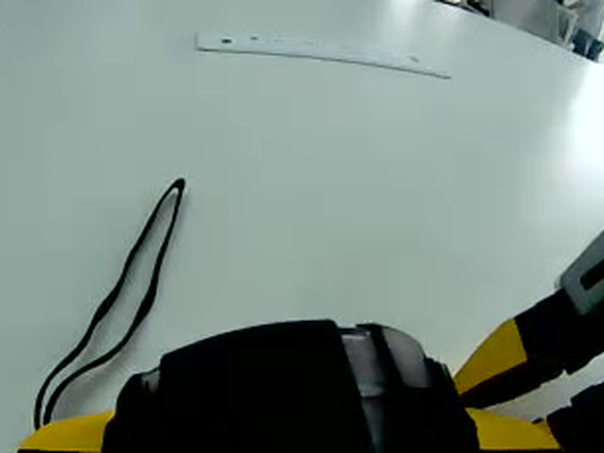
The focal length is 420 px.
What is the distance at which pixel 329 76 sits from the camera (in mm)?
385

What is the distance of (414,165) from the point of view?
0.959ft

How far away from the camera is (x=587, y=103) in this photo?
1.987 ft

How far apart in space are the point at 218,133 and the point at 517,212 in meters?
0.220

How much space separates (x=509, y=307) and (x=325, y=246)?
108mm

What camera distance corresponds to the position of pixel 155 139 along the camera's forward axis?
0.837 ft

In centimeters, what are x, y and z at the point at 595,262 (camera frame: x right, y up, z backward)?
(11.0, -1.3, -12.9)

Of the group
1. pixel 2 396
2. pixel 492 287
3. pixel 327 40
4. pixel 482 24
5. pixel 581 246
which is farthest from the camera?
pixel 482 24

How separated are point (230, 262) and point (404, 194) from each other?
12.5 cm

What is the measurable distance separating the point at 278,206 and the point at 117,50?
10.44 inches

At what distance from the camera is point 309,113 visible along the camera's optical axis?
317mm

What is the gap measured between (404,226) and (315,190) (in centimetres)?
5.6

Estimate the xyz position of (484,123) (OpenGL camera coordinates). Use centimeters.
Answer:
(18.3, 10.4, -38.4)

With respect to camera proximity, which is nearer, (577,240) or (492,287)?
(492,287)

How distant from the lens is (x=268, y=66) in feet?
1.228

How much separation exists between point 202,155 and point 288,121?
0.078 metres

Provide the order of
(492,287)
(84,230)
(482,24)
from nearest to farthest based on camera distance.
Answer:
(84,230) → (492,287) → (482,24)

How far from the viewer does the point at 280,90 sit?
0.340 metres

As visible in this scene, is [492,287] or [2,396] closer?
[2,396]

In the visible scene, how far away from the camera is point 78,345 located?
0.139m

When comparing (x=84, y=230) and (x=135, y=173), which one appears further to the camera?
(x=135, y=173)

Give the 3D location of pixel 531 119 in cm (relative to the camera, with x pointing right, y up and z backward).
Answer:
(27.6, 12.9, -43.7)

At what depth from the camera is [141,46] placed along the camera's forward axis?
0.371 meters
